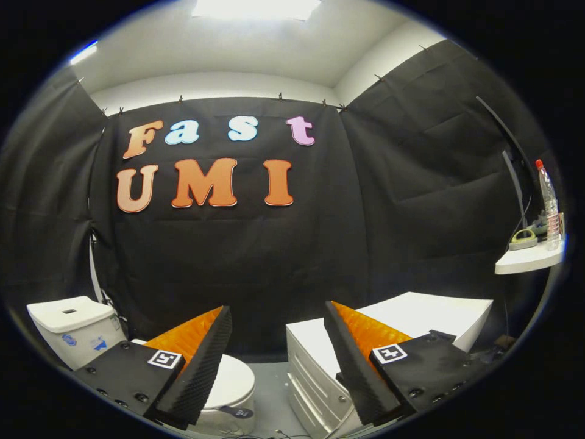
What's the camera depth reading for the spot at pixel (232, 347), in cm? Return JSON. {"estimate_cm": 99.0}
What's the camera depth reading for the spot at pixel (276, 135), in cm? Return JSON. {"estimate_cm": 122.3}
What's the camera depth reading for the spot at pixel (220, 208), in cm? Return JSON. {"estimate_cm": 105.9}
